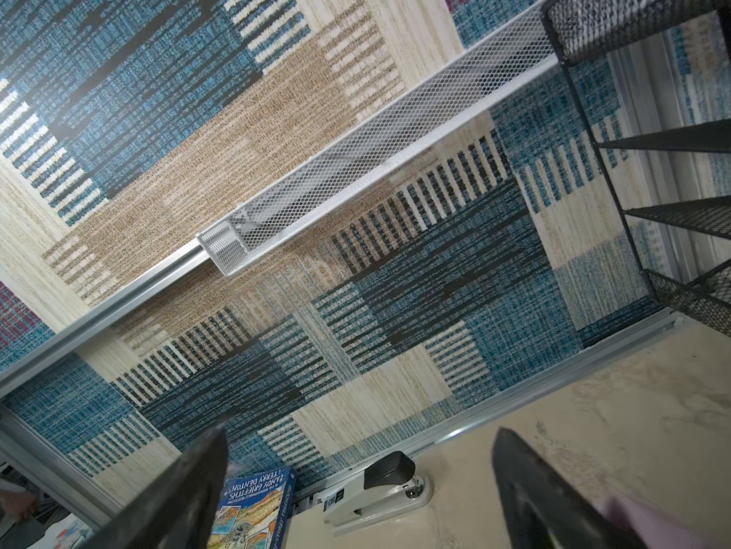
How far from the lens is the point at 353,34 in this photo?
0.343 meters

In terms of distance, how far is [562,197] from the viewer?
41.0cm

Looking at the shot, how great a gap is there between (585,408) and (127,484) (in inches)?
30.08

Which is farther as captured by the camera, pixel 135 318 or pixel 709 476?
pixel 135 318

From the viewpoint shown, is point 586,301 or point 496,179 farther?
point 586,301

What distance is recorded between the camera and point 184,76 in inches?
13.82

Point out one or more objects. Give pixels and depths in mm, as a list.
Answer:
- stapler (372, 490): 395 mm

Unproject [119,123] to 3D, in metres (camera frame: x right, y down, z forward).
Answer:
(-0.298, -0.171, 0.366)

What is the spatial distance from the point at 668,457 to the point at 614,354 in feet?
0.455

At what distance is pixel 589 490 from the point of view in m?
0.311

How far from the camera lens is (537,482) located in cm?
7.3

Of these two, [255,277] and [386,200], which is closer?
[386,200]

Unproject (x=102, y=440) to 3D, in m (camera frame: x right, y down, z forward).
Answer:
(-0.461, 0.271, 0.533)

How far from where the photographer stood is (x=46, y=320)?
0.451 metres

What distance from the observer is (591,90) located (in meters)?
0.372

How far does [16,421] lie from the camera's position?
0.509 m

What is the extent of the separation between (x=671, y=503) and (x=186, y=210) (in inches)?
22.92

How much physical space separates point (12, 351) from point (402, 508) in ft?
2.033
